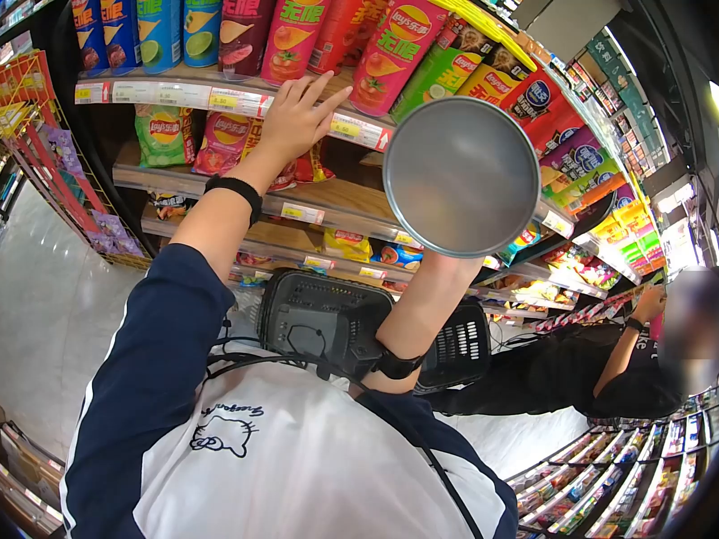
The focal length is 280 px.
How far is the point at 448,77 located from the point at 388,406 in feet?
1.37

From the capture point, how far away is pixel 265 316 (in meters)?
0.92

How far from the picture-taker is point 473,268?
0.25 meters

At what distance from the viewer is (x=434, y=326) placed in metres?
0.29

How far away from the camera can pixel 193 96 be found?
0.28 meters

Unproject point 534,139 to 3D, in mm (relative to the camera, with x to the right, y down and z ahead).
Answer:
(314, -223, 379)

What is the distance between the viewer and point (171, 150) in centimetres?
42.4

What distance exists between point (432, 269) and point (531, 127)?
363 millimetres

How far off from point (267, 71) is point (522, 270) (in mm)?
954

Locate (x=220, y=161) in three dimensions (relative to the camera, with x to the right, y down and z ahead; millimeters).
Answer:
(-272, -212, 469)

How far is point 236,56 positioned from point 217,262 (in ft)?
0.90

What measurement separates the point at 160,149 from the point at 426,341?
57.7 cm

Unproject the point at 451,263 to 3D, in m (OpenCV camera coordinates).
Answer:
(0.085, -0.005, 0.247)

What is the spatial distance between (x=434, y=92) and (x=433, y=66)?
0.126 ft

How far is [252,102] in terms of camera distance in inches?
12.38

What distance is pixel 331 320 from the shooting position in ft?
4.44

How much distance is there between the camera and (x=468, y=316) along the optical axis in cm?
135.5

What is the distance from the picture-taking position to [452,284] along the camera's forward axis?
0.833ft
